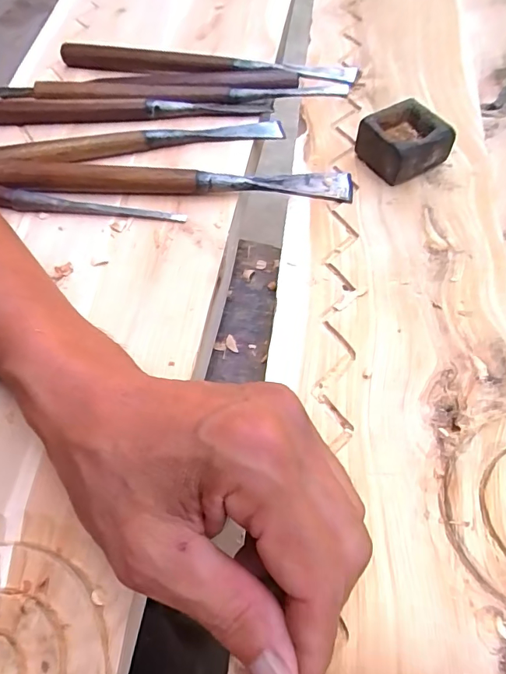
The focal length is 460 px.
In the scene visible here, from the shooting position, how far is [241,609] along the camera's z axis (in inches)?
6.15

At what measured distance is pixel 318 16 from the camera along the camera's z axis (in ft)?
1.43

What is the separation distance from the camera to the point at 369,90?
37.8 cm

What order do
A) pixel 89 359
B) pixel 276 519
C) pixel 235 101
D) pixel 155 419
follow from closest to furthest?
pixel 276 519, pixel 155 419, pixel 89 359, pixel 235 101

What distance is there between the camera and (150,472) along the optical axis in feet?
0.51

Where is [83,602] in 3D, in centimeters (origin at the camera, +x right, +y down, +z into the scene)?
(-7.3, 11.4, 19.9)

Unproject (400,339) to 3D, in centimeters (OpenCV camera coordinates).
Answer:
(8.2, 0.1, 25.5)

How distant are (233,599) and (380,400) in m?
0.12

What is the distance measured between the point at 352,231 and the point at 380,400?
0.12 meters

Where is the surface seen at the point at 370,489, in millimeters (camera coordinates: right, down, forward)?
(55, 71, 215)

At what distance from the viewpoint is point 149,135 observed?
345mm

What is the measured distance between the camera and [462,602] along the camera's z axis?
19.1 centimetres

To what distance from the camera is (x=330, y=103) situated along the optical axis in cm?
36.9

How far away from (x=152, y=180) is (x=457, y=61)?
0.29 metres

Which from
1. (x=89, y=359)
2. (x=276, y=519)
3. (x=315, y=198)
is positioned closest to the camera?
(x=276, y=519)

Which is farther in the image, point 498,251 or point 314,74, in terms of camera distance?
point 314,74

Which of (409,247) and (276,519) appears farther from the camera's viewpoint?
(409,247)

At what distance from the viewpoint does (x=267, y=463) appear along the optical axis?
0.15m

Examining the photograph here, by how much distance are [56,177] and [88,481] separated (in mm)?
242

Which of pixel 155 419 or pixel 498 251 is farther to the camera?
pixel 498 251

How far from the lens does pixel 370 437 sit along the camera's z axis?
227 millimetres

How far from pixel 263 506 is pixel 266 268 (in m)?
0.25

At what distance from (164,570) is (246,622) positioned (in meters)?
0.03
